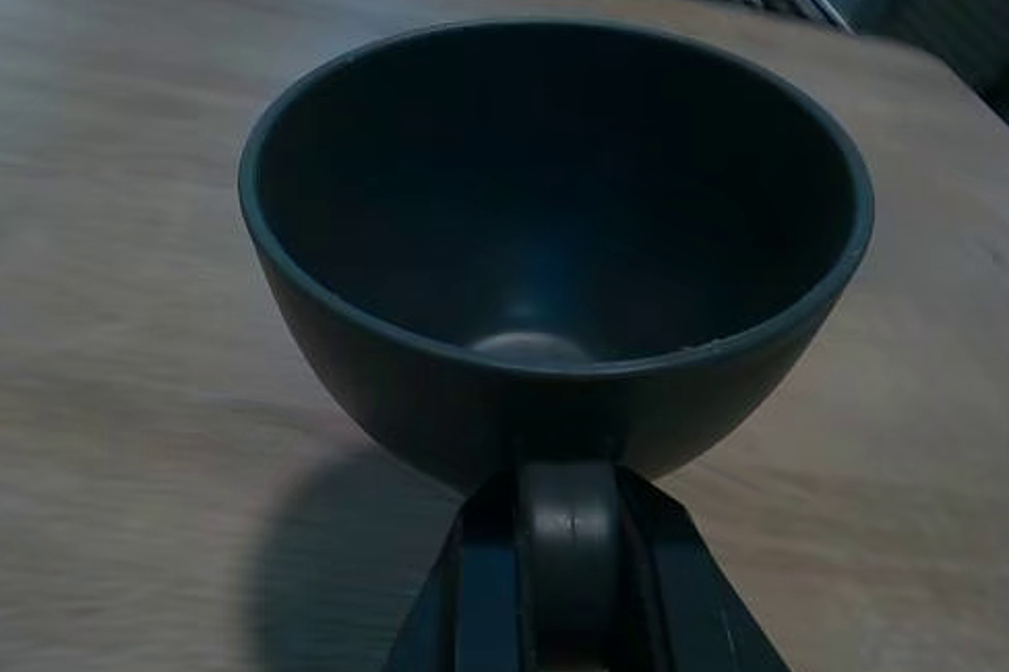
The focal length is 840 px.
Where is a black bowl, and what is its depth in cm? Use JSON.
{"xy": [548, 238], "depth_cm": 17.1}
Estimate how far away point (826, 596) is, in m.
0.21
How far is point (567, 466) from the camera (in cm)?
9.7
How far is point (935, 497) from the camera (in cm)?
24.3
